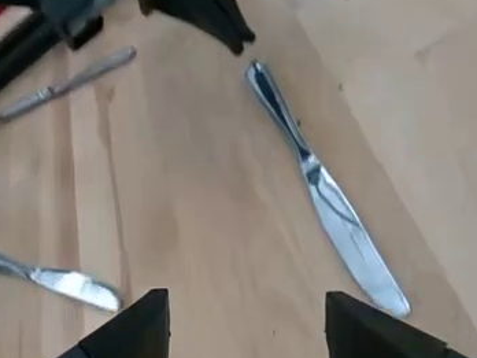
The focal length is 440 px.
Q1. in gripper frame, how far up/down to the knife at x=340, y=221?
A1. Down: 2.8 cm.

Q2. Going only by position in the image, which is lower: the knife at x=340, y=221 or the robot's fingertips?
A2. The robot's fingertips.

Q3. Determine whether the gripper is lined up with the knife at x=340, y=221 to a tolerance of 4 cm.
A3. No.

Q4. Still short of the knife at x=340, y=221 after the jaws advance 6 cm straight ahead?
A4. Yes.

